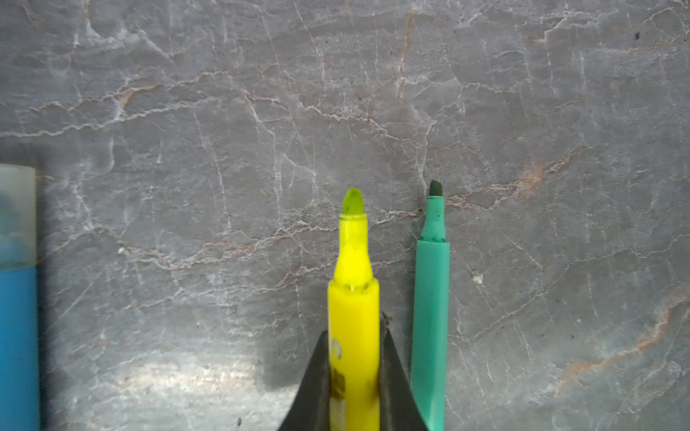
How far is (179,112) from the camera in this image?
10.4 centimetres

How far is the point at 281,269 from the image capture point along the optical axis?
0.356 ft

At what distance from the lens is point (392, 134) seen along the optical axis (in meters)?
0.118

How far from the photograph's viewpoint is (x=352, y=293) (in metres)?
0.071

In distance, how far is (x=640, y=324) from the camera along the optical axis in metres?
0.138

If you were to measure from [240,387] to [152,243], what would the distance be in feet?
0.224

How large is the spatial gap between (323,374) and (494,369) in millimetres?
99

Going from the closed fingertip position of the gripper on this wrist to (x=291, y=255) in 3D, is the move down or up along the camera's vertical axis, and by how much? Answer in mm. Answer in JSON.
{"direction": "up", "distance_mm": 30}

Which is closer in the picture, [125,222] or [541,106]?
[125,222]

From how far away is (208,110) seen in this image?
0.347 ft

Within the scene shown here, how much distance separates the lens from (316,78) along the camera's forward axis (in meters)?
0.114

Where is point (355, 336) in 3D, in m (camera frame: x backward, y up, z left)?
(-0.071, -0.035, 0.000)

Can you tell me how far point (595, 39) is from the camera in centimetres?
13.8

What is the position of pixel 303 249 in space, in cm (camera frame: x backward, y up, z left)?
(-11.0, -1.8, 2.3)

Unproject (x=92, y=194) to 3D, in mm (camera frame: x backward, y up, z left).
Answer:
(-98, 5, 106)

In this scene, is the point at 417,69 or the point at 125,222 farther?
the point at 417,69

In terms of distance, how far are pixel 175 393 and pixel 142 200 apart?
0.076 metres

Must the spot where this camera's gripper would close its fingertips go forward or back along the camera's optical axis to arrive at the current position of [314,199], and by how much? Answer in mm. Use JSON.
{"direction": "forward", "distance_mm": 17}

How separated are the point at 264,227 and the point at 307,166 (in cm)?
3.2

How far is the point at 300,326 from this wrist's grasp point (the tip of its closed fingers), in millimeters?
27

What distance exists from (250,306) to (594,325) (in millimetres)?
179

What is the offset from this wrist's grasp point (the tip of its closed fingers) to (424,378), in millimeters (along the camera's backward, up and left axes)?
(-10, -18, -31)

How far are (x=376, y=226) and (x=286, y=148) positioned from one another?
0.053 m

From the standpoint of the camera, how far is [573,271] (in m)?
0.132
